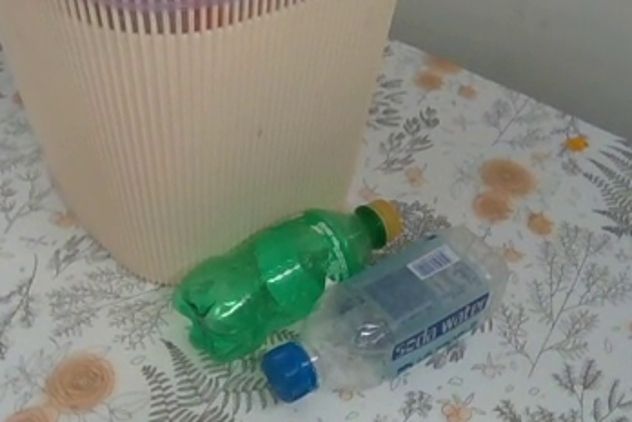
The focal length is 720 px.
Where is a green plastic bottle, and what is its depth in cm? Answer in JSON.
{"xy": [258, 288], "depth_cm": 42.1}
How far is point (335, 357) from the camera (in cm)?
41.6
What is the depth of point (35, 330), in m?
0.451
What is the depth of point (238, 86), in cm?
37.5
